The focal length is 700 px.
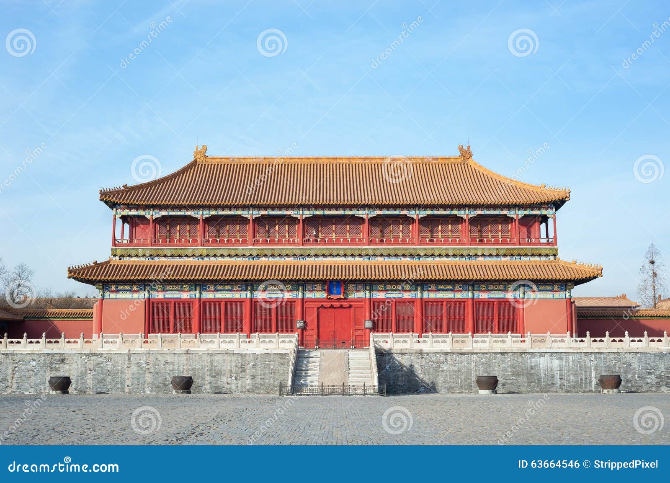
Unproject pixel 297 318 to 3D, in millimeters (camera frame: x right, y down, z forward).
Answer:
(-2263, 4627, 42500)

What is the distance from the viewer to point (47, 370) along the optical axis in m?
36.8

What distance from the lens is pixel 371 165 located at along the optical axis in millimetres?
49562

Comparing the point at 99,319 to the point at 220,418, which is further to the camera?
the point at 99,319

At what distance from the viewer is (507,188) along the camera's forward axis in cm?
4609

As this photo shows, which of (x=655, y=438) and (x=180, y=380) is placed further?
(x=180, y=380)

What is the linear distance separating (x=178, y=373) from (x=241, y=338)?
15.7 feet

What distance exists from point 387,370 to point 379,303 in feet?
24.2

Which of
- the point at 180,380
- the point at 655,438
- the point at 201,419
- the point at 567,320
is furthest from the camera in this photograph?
the point at 567,320

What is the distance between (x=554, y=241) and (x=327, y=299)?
14.6 m

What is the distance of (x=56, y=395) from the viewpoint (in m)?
35.0

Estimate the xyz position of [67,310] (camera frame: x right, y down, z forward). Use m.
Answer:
(-17.63, 4.56, 46.41)

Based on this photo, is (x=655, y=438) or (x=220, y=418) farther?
(x=220, y=418)

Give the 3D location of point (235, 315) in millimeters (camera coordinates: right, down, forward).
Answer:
(-6088, 4493, 42906)

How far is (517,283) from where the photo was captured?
140 feet

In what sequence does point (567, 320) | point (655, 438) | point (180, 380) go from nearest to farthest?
point (655, 438) → point (180, 380) → point (567, 320)

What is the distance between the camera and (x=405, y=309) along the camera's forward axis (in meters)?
42.8

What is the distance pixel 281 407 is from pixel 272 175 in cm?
2388

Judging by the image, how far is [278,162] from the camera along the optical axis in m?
49.8

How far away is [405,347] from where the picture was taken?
120ft

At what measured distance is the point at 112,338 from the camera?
4162 cm

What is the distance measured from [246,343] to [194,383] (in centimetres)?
329

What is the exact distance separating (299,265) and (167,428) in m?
22.8
